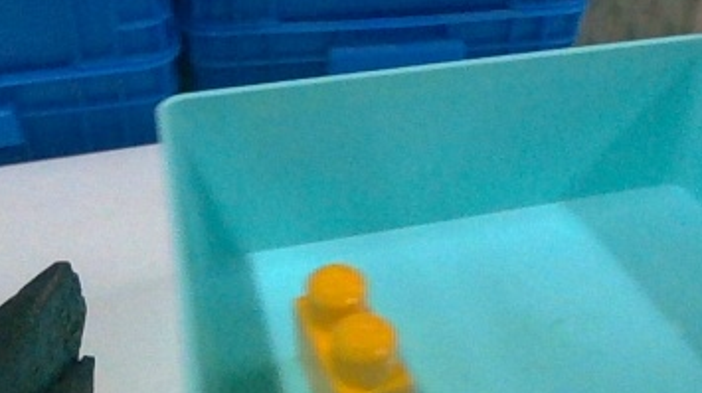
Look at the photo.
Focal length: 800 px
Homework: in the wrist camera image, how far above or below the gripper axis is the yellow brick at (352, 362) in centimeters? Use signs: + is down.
16.6

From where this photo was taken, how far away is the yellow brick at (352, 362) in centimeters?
30.3

